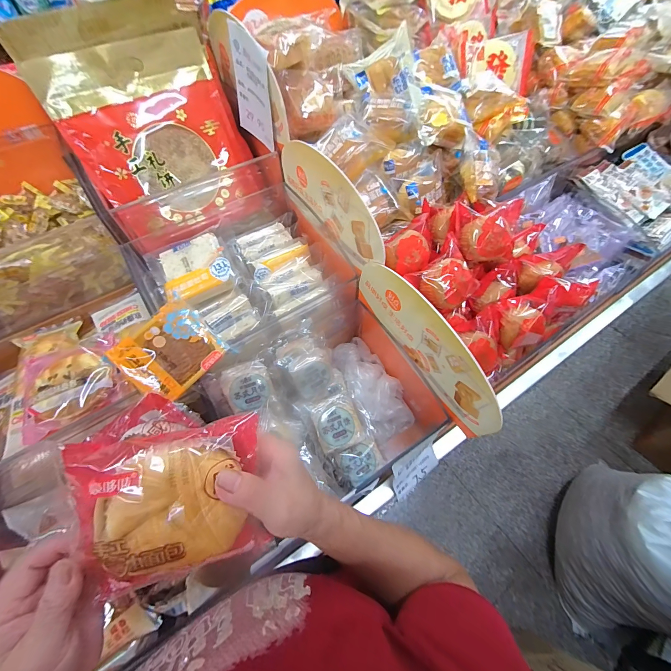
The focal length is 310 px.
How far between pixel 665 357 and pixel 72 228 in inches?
88.92

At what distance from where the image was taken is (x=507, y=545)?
110.7 cm

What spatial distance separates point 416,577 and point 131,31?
2.751ft

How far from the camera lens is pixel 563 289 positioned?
473 millimetres

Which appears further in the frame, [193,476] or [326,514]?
[326,514]

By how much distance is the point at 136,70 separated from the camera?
1.596ft

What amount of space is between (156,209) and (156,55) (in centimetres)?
23.3

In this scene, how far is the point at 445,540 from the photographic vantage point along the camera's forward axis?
112.5 centimetres

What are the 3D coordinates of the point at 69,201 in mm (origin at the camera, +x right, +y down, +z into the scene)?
(-500, -253, 580)

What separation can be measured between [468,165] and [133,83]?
0.55 meters

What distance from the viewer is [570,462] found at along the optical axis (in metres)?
1.24

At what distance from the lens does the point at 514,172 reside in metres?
0.60

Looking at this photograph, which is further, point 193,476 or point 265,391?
point 265,391

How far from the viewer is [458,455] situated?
127.3 centimetres

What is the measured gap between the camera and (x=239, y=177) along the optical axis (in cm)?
59.3

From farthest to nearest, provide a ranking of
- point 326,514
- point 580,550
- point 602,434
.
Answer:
point 602,434
point 580,550
point 326,514

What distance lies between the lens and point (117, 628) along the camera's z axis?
1.178 ft

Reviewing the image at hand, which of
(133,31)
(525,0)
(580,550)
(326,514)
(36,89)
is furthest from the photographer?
(580,550)

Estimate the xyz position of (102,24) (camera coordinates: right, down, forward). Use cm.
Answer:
(-36.4, -48.7, 48.2)

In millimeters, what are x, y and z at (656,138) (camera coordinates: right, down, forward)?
(803, -492, 771)

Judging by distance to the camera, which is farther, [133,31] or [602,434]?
[602,434]

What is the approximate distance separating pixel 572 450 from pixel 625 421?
0.919 ft

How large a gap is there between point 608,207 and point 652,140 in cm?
30.1
